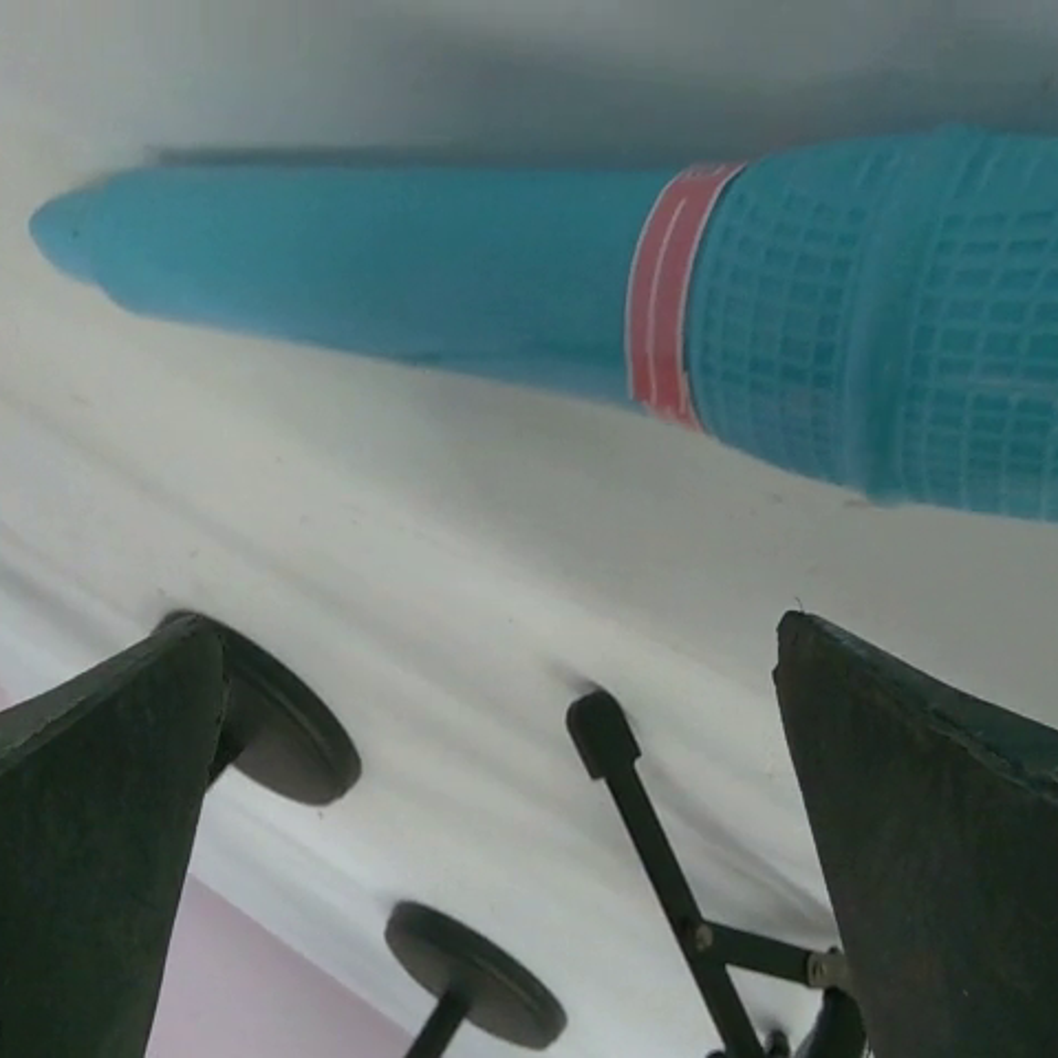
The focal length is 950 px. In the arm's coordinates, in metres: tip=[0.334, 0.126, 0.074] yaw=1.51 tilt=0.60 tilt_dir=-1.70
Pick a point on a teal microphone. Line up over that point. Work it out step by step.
Teal microphone: pixel (796, 309)
Where the gripper would land: (674, 430)
Error right in the image: about 0.025 m
Error up in the image: about 0.061 m
Image right, in the arm's axes = (cos(yaw), sin(yaw)) = (cos(1.51), sin(1.51)) = (0.061, 0.998)
Image up, in the arm's axes = (-sin(yaw), cos(yaw)) = (-0.998, 0.061)
Move = error right * image right + error up * image up = 0.025 * (0.061, 0.998) + 0.061 * (-0.998, 0.061) = (-0.059, 0.029) m
Target = tip + move = (0.334, 0.126) + (-0.059, 0.029) = (0.275, 0.155) m
Distance to move = sqrt((-0.059)^2 + 0.029^2) = 0.066 m
Lined up before moving (within 0.02 m)? 0.066 >= 0.02, so no
